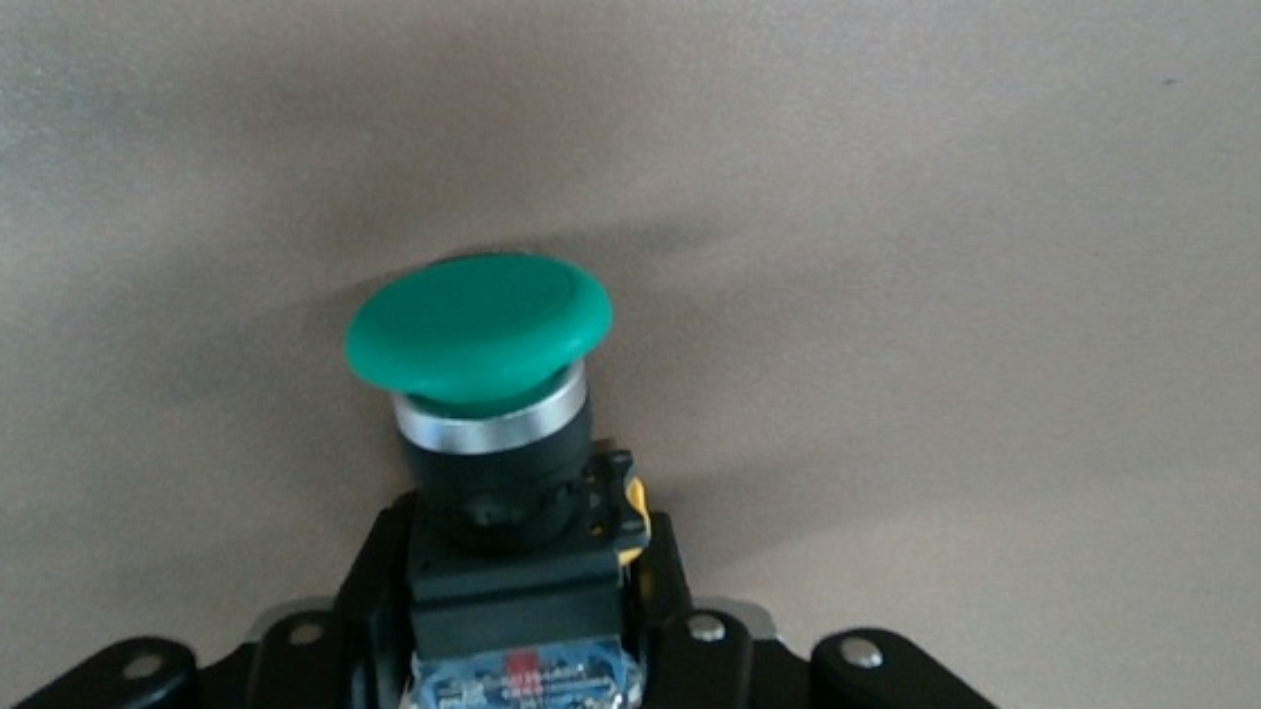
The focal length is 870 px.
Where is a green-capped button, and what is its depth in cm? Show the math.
Position in the image: (469, 334)
Endpoints: (347, 335), (604, 335)
Span in the image = 604 - 347 = 257 px
Actual span ≈ 3.7 cm
Depth = focal length · actual span / span in the image = 870 · 3.7 / 257 = 12.5 cm
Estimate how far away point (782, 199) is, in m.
0.142
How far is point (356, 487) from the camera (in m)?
0.153
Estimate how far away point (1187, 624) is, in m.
0.171
